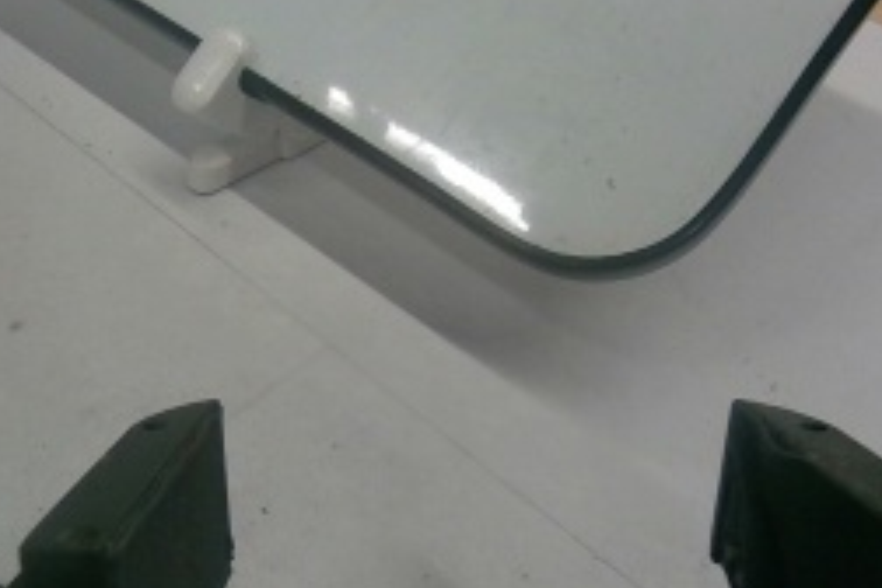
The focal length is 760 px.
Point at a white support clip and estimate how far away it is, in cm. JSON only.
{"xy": [267, 138], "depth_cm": 20.2}
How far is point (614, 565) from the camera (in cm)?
15.2
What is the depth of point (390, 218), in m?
0.205
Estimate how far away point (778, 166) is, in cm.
24.7
